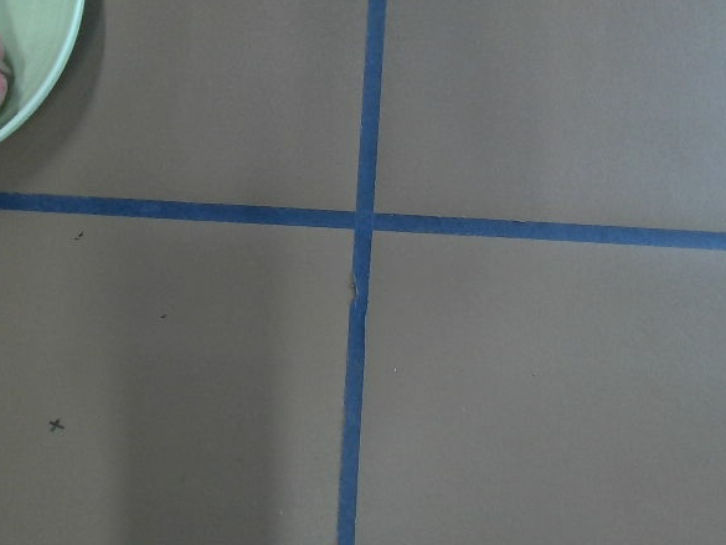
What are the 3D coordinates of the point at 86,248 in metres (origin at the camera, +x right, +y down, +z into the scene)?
(-0.156, -0.013, 0.323)

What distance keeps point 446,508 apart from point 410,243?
0.15 m

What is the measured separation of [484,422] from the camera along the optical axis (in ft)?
1.08

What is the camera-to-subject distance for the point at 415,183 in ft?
1.07

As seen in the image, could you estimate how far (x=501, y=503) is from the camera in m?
0.33

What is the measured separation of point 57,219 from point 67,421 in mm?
114

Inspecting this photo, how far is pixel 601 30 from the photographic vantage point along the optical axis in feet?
1.08

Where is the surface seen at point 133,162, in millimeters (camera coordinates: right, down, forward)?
(-129, -62, 323)

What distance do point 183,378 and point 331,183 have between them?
0.14m

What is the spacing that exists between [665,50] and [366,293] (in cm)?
22.3

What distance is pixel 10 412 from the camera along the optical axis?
32.3 cm

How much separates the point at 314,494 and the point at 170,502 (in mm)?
81

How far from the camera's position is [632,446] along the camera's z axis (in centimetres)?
33.2

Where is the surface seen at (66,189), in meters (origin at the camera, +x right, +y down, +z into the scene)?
(-0.167, -0.047, 0.322)

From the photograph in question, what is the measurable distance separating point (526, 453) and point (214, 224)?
22.2 centimetres

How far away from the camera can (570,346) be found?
1.084 feet

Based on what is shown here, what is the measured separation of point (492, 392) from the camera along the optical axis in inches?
12.98

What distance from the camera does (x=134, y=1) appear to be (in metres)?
0.32
